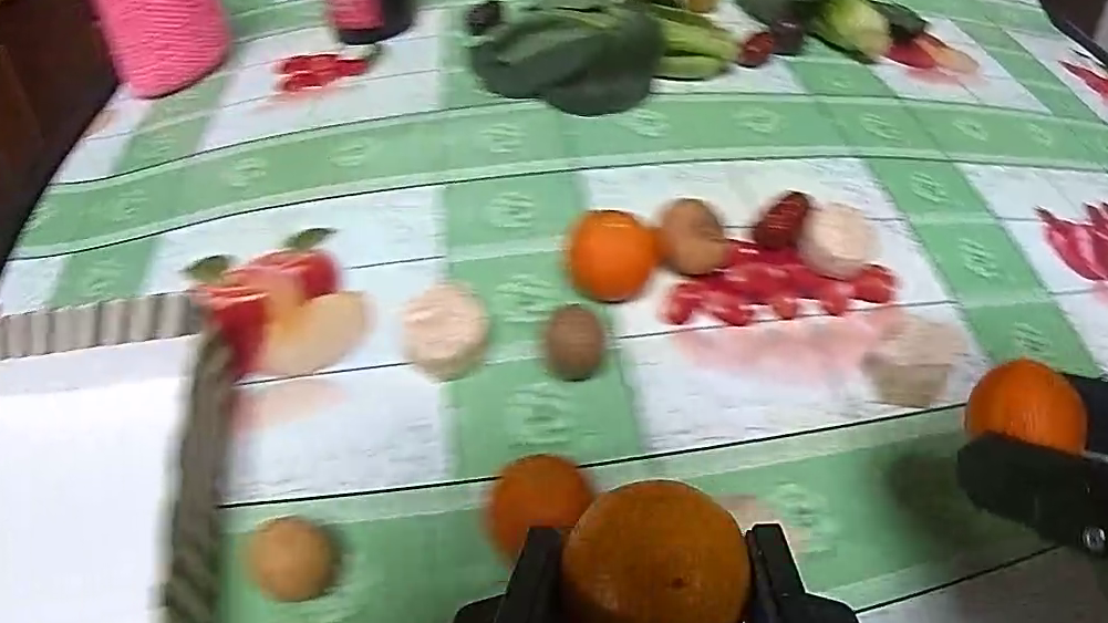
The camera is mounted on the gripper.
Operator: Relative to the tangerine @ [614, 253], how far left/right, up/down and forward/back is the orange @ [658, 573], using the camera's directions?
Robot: right by 1.3 cm; down by 6.8 cm; back by 12.4 cm
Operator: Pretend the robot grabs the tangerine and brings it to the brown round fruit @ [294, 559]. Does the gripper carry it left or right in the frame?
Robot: left
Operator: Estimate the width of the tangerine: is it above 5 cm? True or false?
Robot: false
